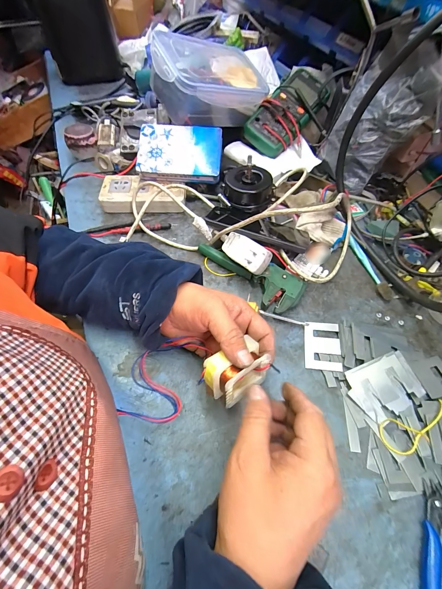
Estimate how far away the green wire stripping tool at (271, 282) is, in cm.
39.9
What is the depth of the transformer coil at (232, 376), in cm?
25.8
